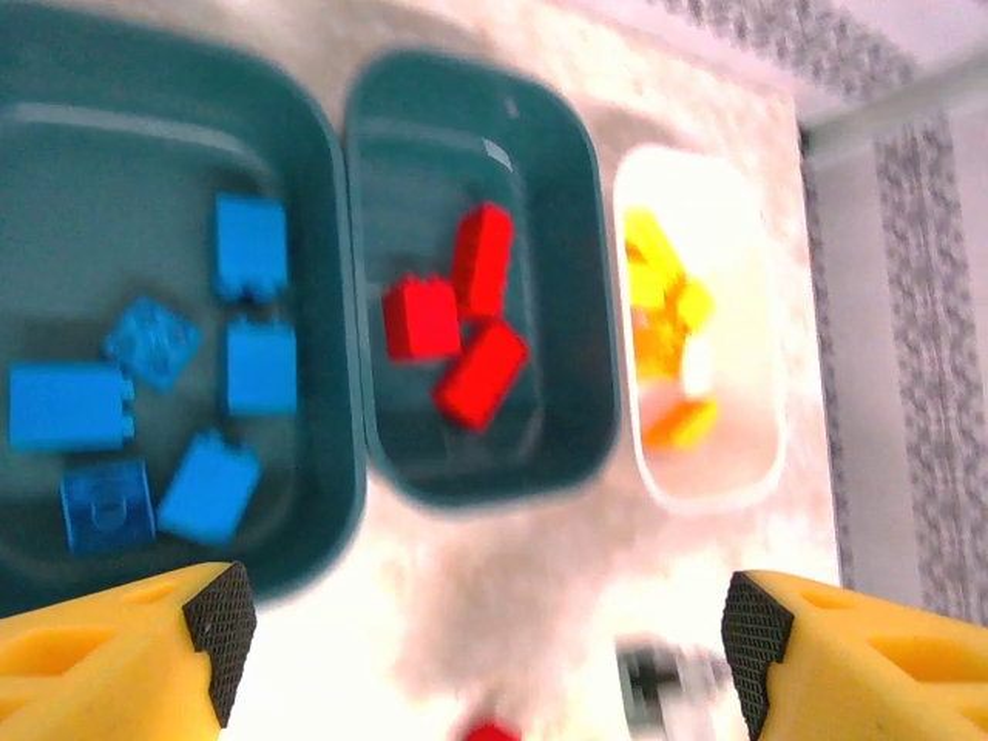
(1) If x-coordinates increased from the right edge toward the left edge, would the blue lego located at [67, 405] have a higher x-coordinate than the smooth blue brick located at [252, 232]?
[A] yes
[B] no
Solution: [A]
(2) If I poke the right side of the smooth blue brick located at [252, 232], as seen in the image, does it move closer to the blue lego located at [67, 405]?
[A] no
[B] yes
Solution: [B]
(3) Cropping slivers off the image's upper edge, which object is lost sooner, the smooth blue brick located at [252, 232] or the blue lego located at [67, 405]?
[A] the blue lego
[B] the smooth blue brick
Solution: [B]
